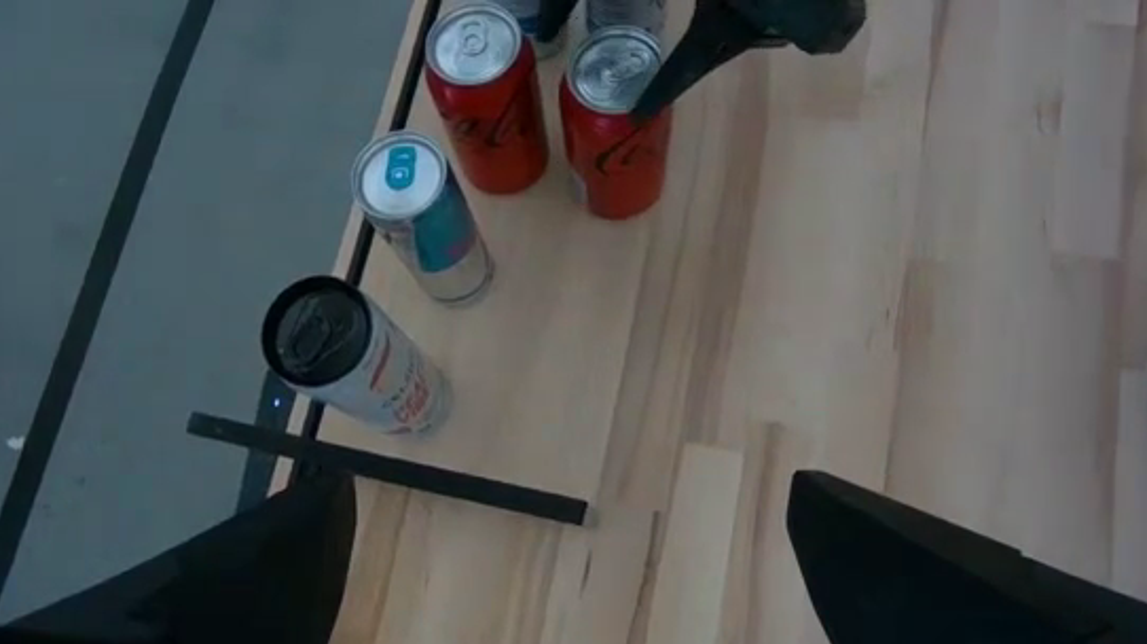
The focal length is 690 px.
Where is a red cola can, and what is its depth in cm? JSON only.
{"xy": [479, 54], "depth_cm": 38.1}
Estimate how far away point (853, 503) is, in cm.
9.3
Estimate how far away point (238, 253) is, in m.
1.523
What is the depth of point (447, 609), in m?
0.477
